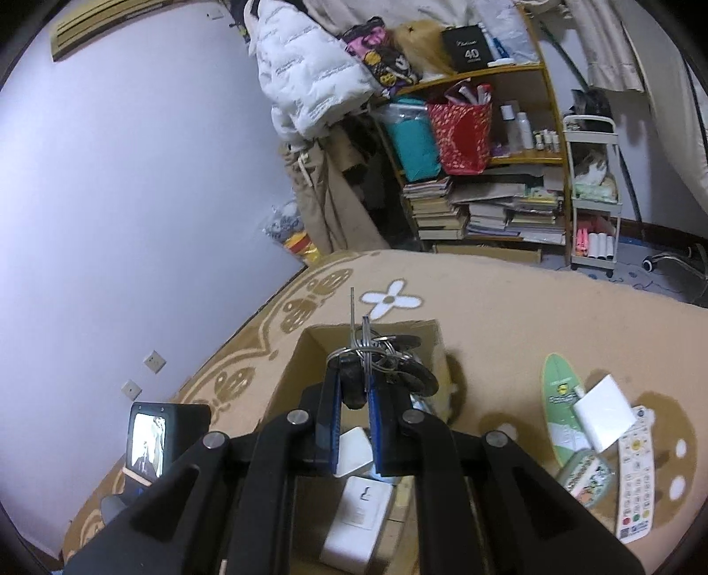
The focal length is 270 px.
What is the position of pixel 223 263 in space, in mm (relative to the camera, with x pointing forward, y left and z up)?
(1161, 597, 142)

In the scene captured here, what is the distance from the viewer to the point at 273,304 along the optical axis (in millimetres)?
604

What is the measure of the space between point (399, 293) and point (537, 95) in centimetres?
95.7

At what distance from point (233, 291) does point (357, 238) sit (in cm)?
63.1

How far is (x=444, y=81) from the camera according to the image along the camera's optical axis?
64.1 cm

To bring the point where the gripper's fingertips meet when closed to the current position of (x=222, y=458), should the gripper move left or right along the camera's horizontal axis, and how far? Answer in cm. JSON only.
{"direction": "left", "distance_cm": 3.6}

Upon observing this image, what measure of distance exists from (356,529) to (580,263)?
3.469 ft

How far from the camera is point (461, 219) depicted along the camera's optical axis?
1007 mm

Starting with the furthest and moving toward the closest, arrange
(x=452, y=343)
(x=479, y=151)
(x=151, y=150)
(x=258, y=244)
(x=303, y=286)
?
1. (x=258, y=244)
2. (x=151, y=150)
3. (x=479, y=151)
4. (x=303, y=286)
5. (x=452, y=343)

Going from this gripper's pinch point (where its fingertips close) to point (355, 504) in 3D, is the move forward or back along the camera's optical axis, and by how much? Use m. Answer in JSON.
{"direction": "forward", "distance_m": 0.074}

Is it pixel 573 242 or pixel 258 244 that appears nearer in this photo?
pixel 573 242

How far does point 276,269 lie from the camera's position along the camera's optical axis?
1.335 metres

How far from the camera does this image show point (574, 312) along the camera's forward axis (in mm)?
269

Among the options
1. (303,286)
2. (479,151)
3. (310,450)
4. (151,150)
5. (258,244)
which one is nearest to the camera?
(310,450)

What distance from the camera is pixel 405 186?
101.5 cm

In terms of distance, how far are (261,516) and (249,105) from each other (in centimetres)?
149.9

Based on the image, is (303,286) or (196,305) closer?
(303,286)

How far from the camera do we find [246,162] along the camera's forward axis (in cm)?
113.0

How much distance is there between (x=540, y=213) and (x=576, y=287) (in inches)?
27.44

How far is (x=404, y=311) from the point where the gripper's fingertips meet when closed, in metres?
0.284

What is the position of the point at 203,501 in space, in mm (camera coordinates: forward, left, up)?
(42, 34, -47)

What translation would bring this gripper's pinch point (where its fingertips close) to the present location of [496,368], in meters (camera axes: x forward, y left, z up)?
(0.142, -0.162, -0.048)

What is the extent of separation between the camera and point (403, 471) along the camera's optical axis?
6.3 cm

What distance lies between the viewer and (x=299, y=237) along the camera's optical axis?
1.235m

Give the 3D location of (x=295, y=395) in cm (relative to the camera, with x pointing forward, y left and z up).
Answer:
(25.0, 5.6, -9.9)

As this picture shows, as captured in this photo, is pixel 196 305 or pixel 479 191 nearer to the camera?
pixel 479 191

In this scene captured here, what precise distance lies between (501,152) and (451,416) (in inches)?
35.48
